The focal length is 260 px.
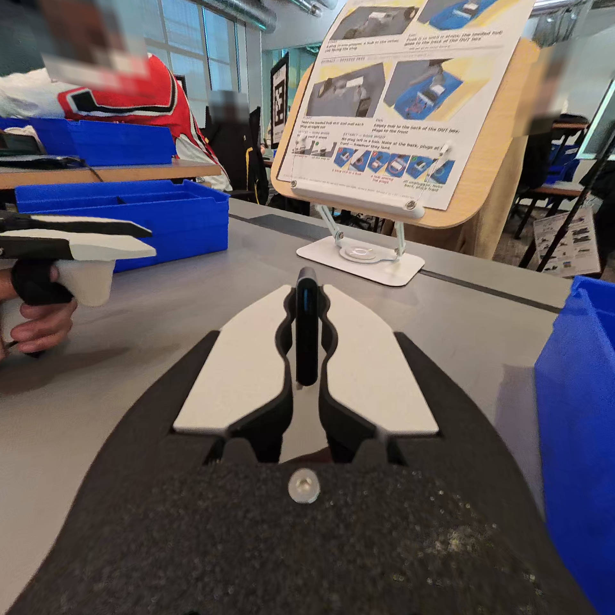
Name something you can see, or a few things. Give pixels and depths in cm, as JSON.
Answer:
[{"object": "flat grey USB hub", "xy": [307, 332], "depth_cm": 13.0}]

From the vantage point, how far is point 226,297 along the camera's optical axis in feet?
1.212

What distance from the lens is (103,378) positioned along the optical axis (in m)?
0.237

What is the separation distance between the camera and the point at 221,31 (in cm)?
476.8

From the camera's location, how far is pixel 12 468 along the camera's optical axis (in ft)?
0.564

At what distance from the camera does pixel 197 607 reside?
0.036 metres

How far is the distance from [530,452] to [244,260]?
45.3 centimetres

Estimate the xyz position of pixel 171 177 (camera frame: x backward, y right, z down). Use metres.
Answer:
(-0.803, -0.424, -0.405)

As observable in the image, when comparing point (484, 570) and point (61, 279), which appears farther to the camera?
point (61, 279)

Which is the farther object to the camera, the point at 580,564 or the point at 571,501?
the point at 571,501

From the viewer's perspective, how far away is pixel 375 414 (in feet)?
0.218

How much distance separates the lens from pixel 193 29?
4462 mm

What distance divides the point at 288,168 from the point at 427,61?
0.237 metres

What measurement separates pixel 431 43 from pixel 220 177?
3.980 feet

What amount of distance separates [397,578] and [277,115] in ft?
4.782

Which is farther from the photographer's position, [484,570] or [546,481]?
[546,481]

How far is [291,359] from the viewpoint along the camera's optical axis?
0.894ft

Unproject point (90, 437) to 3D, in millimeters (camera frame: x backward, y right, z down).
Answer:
(-192, -161, 97)
